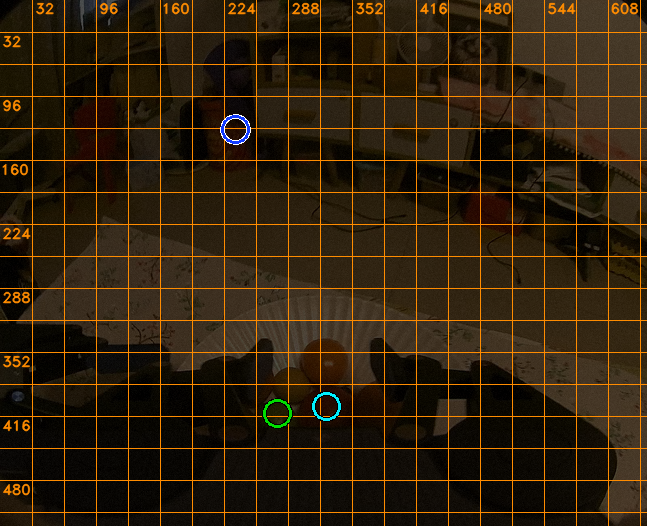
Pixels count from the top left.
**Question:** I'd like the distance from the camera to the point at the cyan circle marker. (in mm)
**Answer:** 174 millimeters

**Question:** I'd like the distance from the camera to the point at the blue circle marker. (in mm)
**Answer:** 1152 millimeters

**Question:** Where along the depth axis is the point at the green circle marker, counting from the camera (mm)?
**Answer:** 177 millimeters

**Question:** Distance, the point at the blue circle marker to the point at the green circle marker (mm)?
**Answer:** 1258 millimeters

